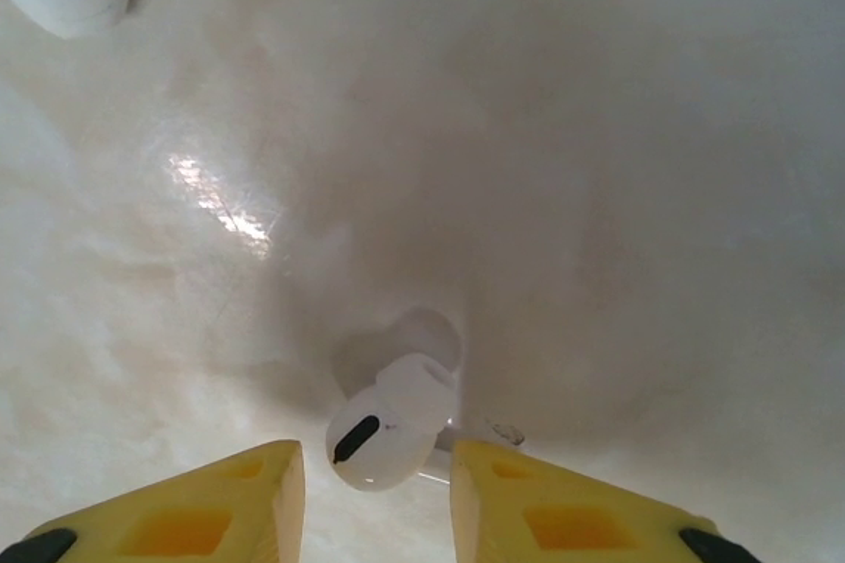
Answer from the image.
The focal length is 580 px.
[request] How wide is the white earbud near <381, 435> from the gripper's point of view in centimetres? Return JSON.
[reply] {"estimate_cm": 1.5}
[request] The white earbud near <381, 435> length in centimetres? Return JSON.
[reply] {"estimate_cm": 2.3}
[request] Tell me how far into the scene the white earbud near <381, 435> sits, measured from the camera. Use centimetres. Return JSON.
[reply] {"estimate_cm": 8.8}
